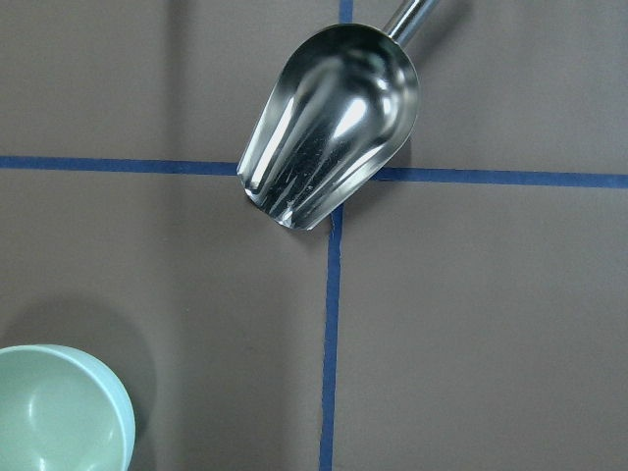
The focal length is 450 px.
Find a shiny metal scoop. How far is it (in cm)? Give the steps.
Pixel: (339, 115)
Edges: (284, 225), (381, 31)
Span in the image = √((381 - 284)² + (225 - 31)²) = 217 px
Real span ≈ 14.8 cm
Depth = focal length × real span / span in the image = 450 × 14.8 / 217 = 30.7 cm
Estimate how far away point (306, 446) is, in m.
0.352
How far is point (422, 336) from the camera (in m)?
0.344
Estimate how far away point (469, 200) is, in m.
0.339
